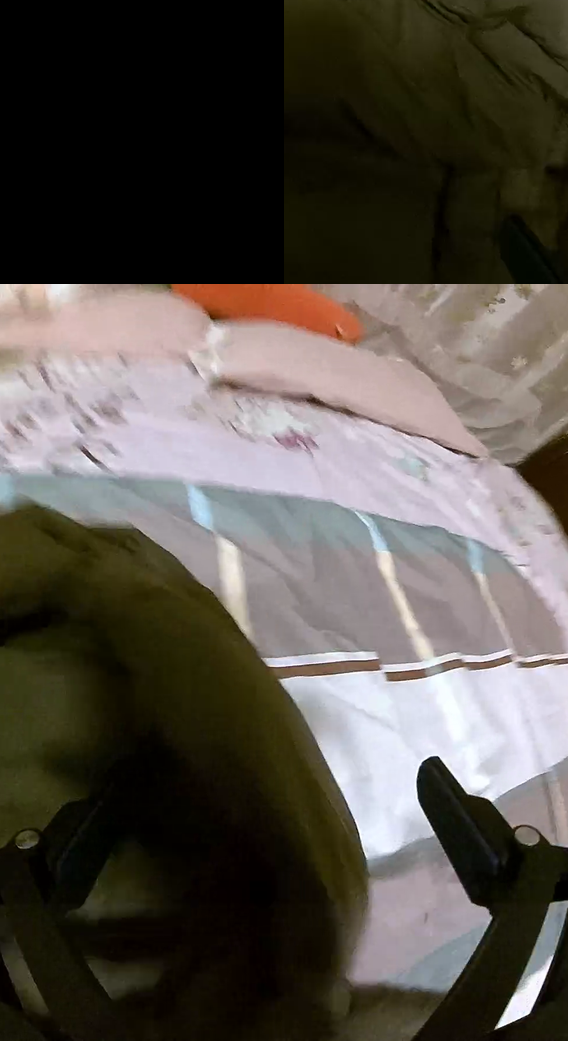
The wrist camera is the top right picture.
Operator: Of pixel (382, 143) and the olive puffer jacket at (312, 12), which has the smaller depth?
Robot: I'd say the olive puffer jacket at (312, 12).
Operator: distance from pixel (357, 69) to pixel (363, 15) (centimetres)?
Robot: I get 3.3 cm.
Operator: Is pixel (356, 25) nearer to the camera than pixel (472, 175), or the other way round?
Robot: Pixel (356, 25) is in front.
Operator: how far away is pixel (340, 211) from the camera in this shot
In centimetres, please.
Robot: The depth is 18.3 cm.
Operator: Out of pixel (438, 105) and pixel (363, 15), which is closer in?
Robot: Pixel (363, 15).
